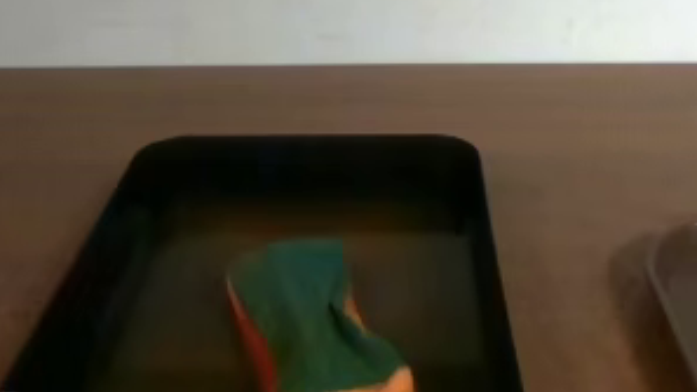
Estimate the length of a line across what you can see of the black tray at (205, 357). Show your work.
Real span ≈ 19.5 cm
Opposite edges: (19, 357), (512, 357)
Span in pixels = 512 - 19 = 493 px
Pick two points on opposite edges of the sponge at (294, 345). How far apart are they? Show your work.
Real span ≈ 4.9 cm
Opposite edges: (252, 360), (363, 322)
Span in pixels = sqrt((363 - 252)^2 + (360 - 322)^2) = 117 px
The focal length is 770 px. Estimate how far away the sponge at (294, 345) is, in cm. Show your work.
Depth = focal length * real span / span in pixels = 770 * 4.9 / 117 = 32.2 cm
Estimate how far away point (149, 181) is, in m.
0.417
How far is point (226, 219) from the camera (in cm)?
42.9
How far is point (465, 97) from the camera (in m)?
0.576
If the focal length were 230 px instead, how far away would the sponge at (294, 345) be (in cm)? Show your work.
Depth = focal length * real span / span in pixels = 230 * 4.9 / 117 = 9.6 cm
